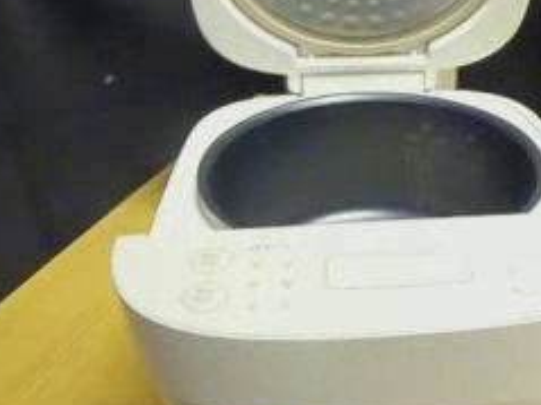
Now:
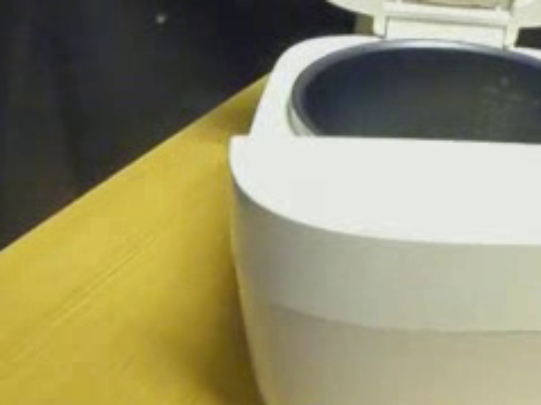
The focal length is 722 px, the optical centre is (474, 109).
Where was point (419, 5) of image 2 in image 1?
[332, 58]
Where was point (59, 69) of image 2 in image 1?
[16, 135]
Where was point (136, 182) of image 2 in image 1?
[86, 254]
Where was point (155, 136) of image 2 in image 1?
[119, 194]
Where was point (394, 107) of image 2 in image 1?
[311, 171]
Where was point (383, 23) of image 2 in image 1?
[298, 81]
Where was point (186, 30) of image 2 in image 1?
[136, 89]
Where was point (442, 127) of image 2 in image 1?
[374, 178]
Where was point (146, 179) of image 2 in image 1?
[97, 251]
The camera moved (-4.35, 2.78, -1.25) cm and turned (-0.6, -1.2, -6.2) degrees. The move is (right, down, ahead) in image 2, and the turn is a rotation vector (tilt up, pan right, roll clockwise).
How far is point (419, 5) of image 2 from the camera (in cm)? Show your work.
In image 1: (332, 58)
Lens distortion: too large to triangulate
Estimated depth ≈ 51.2 cm
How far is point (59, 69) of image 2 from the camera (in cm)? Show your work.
In image 1: (16, 135)
Lens distortion: too large to triangulate
Estimated depth ≈ 89.7 cm
